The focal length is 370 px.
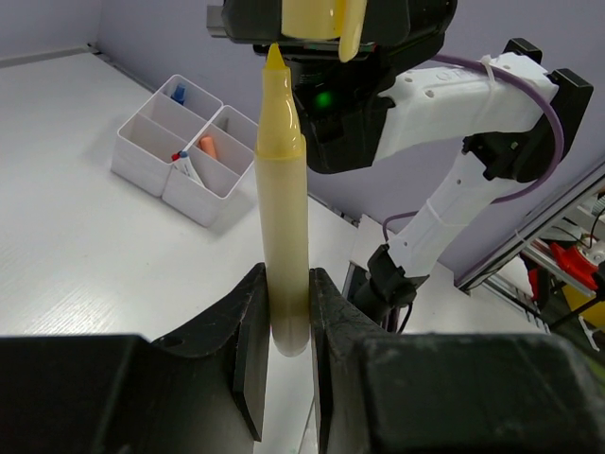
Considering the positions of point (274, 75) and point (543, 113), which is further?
point (543, 113)

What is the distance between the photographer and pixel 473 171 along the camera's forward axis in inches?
16.90

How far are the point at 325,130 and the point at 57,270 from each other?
0.374 m

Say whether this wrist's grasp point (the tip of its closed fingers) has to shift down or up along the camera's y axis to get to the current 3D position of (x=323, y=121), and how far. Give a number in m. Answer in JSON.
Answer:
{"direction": "up", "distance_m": 0.091}

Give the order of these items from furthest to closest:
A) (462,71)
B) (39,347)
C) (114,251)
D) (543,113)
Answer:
(114,251) > (543,113) > (462,71) > (39,347)

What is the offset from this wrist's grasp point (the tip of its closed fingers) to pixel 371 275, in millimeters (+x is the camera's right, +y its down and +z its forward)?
(113, 54, 448)

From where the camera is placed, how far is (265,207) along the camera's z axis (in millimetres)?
109

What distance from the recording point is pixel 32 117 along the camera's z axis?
1.893ft

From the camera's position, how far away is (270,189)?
0.344 ft

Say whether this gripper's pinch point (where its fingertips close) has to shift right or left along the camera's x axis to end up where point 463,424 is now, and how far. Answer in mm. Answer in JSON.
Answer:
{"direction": "right", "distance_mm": 19}

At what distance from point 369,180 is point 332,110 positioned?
613 millimetres

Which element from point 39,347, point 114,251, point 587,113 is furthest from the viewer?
point 587,113

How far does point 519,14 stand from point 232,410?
766 millimetres

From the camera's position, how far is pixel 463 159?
1.445ft

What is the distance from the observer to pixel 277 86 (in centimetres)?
9.4

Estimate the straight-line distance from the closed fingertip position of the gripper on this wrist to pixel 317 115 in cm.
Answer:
13.8

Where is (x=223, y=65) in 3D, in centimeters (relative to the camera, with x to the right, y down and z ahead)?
(-17.7, -36.0, 79.5)

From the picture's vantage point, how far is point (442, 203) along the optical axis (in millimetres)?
470

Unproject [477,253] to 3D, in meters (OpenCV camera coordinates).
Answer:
(0.404, 0.051, 0.863)

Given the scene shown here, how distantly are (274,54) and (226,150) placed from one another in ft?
1.819

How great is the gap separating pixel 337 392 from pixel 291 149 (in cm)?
7.7

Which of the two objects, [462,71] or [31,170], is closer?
[462,71]

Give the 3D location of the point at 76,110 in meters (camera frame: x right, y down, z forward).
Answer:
(-0.401, -0.213, 0.640)

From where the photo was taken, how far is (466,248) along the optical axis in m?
0.864

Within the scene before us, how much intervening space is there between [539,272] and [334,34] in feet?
3.794

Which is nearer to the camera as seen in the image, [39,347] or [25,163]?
[39,347]

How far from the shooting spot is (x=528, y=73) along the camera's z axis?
1.087 ft
